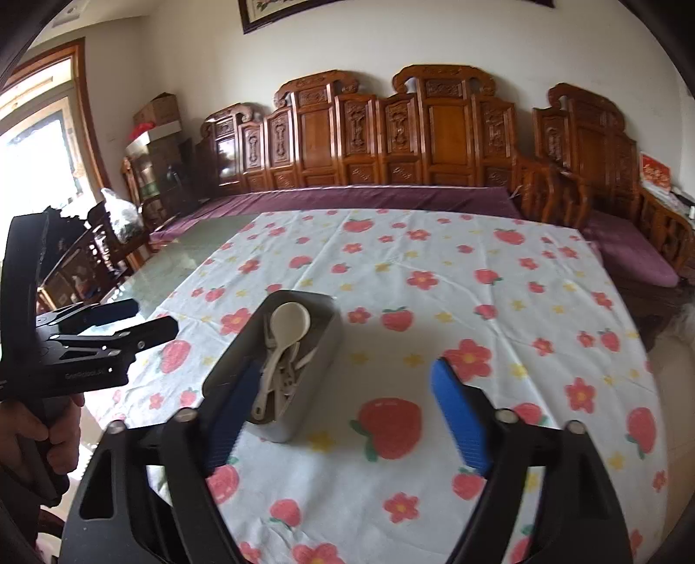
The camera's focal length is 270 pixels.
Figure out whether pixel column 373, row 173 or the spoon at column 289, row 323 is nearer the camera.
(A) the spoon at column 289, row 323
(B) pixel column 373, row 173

A

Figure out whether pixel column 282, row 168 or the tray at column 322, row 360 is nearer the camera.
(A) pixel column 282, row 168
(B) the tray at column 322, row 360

B

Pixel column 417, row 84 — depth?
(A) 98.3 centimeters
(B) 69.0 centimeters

A

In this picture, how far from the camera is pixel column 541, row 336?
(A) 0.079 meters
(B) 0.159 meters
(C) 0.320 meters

C

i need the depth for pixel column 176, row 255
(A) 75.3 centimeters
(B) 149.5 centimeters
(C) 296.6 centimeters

A

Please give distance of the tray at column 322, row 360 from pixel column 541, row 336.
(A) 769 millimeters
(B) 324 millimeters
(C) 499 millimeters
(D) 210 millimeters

B

